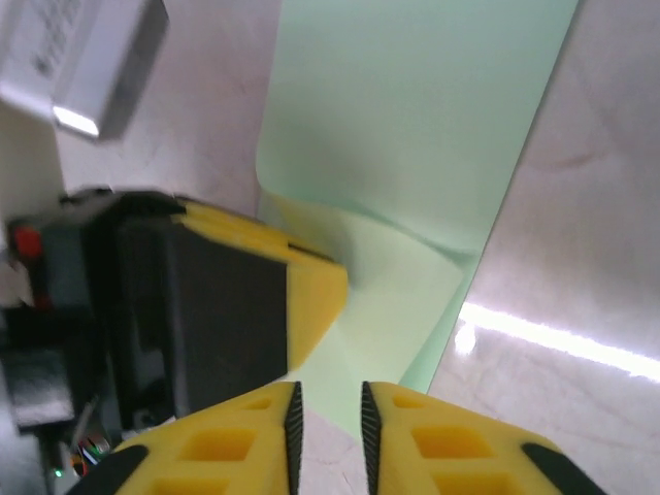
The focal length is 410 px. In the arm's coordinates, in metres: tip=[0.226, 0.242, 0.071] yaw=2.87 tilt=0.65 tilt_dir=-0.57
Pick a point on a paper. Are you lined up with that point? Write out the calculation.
Paper: pixel (402, 103)
Going straight down, the gripper lands at: (436, 308)
Error right in the picture ~ -0.015 m
Error up in the picture ~ 0.068 m
Picture right, in the arm's axes = (cos(yaw), sin(yaw)) = (cos(2.87), sin(2.87)) = (-0.963, 0.268)
Picture up, in the arm's axes = (-sin(yaw), cos(yaw)) = (-0.268, -0.963)
Move = error right * picture right + error up * picture up = -0.015 * (-0.963, 0.268) + 0.068 * (-0.268, -0.963) = (-0.004, -0.070) m
Goal = tip + move = (0.226, 0.242) + (-0.004, -0.070) = (0.222, 0.172) m
Distance to move = sqrt((-0.004)**2 + (-0.070)**2) = 0.070 m
Lined up (within 0.02 m)? 0.070 >= 0.02, so no
